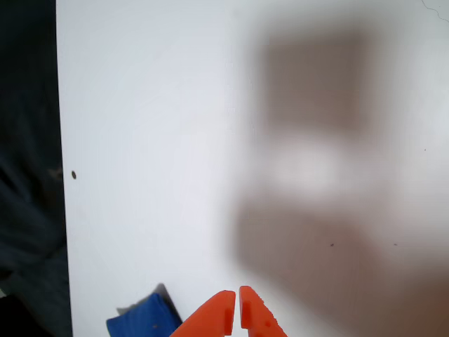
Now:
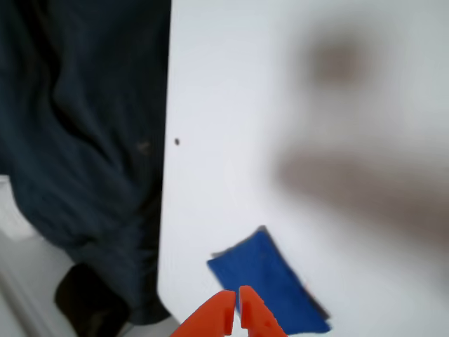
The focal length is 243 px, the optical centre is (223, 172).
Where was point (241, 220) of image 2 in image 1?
[141, 277]
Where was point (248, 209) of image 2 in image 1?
[146, 264]
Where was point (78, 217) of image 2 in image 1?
out of view
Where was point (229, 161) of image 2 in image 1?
[123, 205]
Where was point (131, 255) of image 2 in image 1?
[60, 290]
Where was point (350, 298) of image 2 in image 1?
out of view
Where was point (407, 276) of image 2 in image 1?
out of view
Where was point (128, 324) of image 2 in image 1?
out of view
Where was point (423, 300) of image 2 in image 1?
out of view
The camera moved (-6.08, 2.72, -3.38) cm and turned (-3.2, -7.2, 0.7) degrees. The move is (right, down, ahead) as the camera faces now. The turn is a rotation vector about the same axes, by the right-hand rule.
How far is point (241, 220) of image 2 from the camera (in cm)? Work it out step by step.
Match in image 1: (141, 277)
Lens distortion: small
Corrected for the turn = (141, 277) rotated by (3.2, 7.2, -0.7) degrees = (176, 259)
Disparity in x = 176 - 241 = -65 px
Pixels from centre = 176 - 223 = -47 px
Depth = (focal length * move right - pixels from centre * move ahead) / disparity = (243 * (-6.08) - (-47) * (-3.38)) / (-65) = (-1477.44 - 158.86) / (-65) = -1636.3 / (-65) = 25.2 cm
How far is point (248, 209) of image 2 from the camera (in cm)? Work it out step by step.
Match in image 1: (146, 264)
Lens distortion: small
Corrected for the turn = (146, 264) rotated by (3.2, 7.2, -0.7) degrees = (181, 247)
Disparity in x = 181 - 248 = -67 px
Pixels from centre = 181 - 223 = -42 px
Depth = (focal length * move right - pixels from centre * move ahead) / disparity = (243 * (-6.08) - (-42) * (-3.38)) / (-67) = (-1477.44 - 141.96) / (-67) = -1619.4 / (-67) = 24.2 cm
